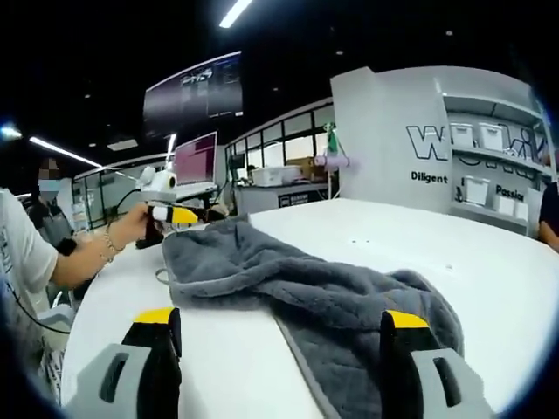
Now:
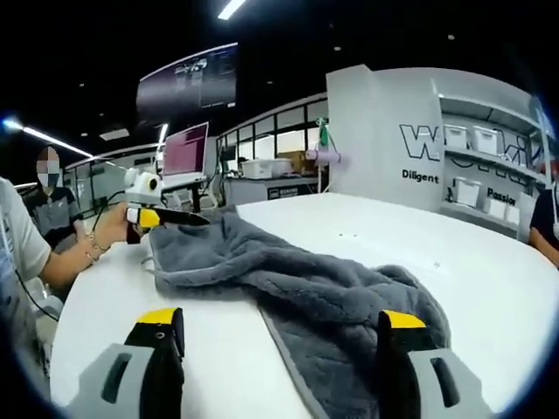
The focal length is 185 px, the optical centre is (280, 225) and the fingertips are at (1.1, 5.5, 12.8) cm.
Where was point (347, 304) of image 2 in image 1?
[361, 311]
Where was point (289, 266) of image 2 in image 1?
[304, 275]
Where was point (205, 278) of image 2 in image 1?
[221, 289]
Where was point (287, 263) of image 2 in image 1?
[302, 272]
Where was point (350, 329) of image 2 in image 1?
[365, 336]
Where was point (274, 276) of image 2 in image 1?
[290, 285]
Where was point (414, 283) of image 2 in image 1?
[427, 287]
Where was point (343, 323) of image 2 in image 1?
[358, 330]
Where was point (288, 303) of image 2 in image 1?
[304, 311]
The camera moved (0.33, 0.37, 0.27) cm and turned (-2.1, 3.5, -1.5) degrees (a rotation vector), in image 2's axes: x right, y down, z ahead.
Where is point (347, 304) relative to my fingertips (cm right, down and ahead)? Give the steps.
Match in image 1: (361, 311)
Lens distortion: too large to triangulate
Depth ≈ 14.4 cm
Right of the camera ≈ 5.8 cm
Down from the camera ≈ 6.9 cm
Offset = (right, down, depth) - fingertips = (5.8, 6.9, 14.4) - (1.1, 5.5, 12.8) = (4.7, 1.4, 1.6) cm
Between the fingers? no
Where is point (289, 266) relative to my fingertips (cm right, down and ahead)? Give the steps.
Match in image 1: (304, 275)
Lens distortion: small
Corrected for the turn = (304, 275) rotated by (2.1, -3.5, 1.5) degrees = (291, 268)
Parallax in x = 291 - 289 = 2 px, too small to triangulate
Depth ≈ 19.7 cm
Right of the camera = (x - centre x) · depth / focal length = (289 - 280) · 19.7 / 185 = 1.0 cm
Down from the camera = (y - centre y) · depth / focal length = (266 - 225) · 19.7 / 185 = 4.4 cm
Offset = (right, down, depth) - fingertips = (1.0, 4.4, 19.7) - (1.1, 5.5, 12.8) = (-0.1, -1.1, 6.9) cm
Between the fingers? no
